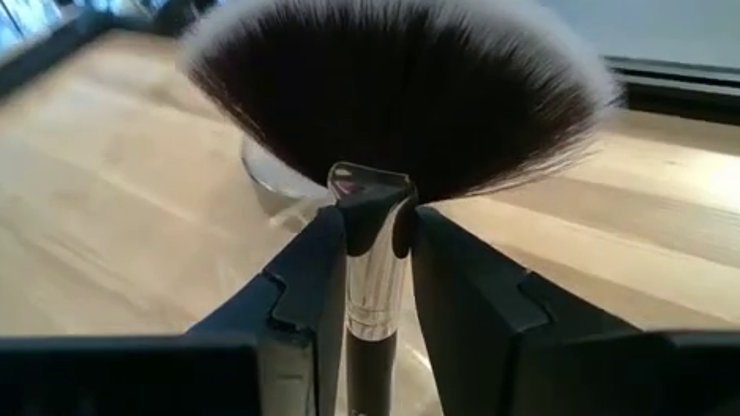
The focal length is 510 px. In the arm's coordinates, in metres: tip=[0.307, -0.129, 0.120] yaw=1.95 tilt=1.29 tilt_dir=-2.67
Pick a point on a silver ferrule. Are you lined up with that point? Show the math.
Silver ferrule: at (374, 193)
Spot straight below the gripper: (385, 227)
Gap right in the image: about 0.000 m
Gap up in the image: about 0.001 m
Image right, in the arm's axes = (cos(yaw), sin(yaw)) = (cos(1.95), sin(1.95)) = (-0.370, 0.929)
Image up, in the arm's axes = (-sin(yaw), cos(yaw)) = (-0.929, -0.370)
Move = gap right * image right + gap up * image up = 0.000 * (-0.370, 0.929) + 0.001 * (-0.929, -0.370) = (-0.001, 0.000) m
New position = tip + move = (0.307, -0.129) + (-0.001, 0.000) = (0.306, -0.129) m
Distance to move = sqrt((-0.001)^2 + 0.000^2) = 0.001 m
Lined up (within 0.02 m)? 0.001 < 0.02, so yes
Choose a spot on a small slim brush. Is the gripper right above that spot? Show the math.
Small slim brush: at (406, 81)
Spot straight below the gripper: (385, 227)
Gap right in the image: about 0.013 m
Gap up in the image: about 0.008 m
Image right, in the arm's axes = (cos(yaw), sin(yaw)) = (cos(1.95), sin(1.95)) = (-0.370, 0.929)
Image up, in the arm's axes = (-sin(yaw), cos(yaw)) = (-0.929, -0.370)
Move = gap right * image right + gap up * image up = 0.013 * (-0.370, 0.929) + 0.008 * (-0.929, -0.370) = (-0.012, 0.009) m
New position = tip + move = (0.307, -0.129) + (-0.012, 0.009) = (0.295, -0.120) m
Distance to move = sqrt((-0.012)^2 + 0.009^2) = 0.015 m
Lined up (within 0.02 m)? 0.015 < 0.02, so yes
